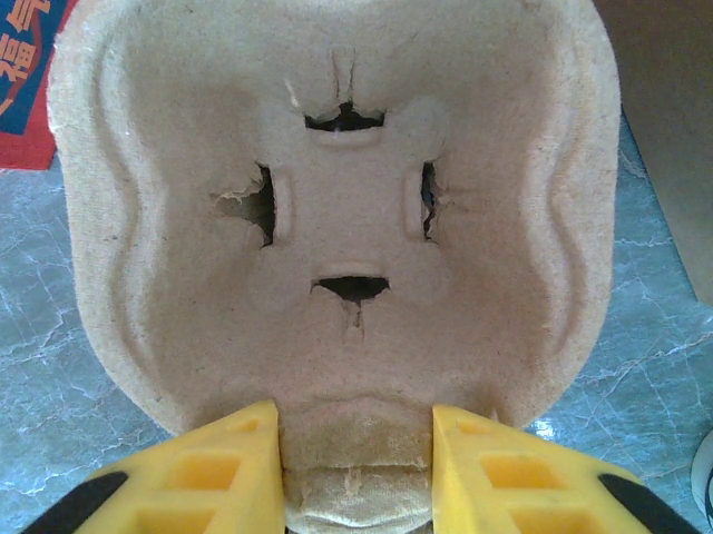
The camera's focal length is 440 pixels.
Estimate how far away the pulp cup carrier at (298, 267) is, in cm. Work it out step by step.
Actual size ≈ 10.1 cm
Endpoints: (74, 267), (611, 267)
Size in pixels = 611 − 74 = 537 px
Depth = focal length × actual size ÷ size in pixels = 440 × 10.1 ÷ 537 = 8.3 cm
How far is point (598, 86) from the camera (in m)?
0.080
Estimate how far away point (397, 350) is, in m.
0.097
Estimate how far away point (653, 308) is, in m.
0.166
